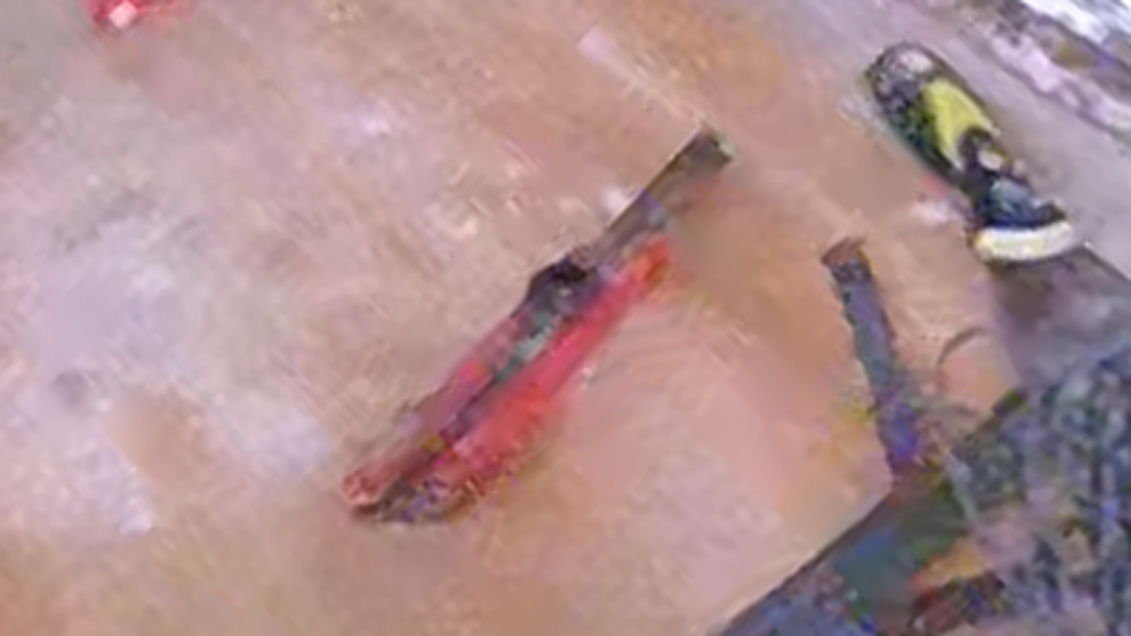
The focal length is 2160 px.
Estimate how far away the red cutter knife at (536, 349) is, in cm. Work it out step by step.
Opposite edges: (727, 148), (380, 520)
Real size parallel to the image plane ≈ 14.8 cm
Size in the image = √((727 − 380)² + (520 − 148)²) = 509 px
Distance from the camera = focal length × real size ÷ size in the image = 2160 × 14.8 ÷ 509 = 62.8 cm
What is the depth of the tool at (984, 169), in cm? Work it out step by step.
Opposite edges: (884, 50), (1045, 263)
Real size parallel to the image plane ≈ 8.5 cm
Size in the image = √((1045 − 884)² + (263 − 50)²) = 267 px
Distance from the camera = focal length × real size ÷ size in the image = 2160 × 8.5 ÷ 267 = 68.8 cm
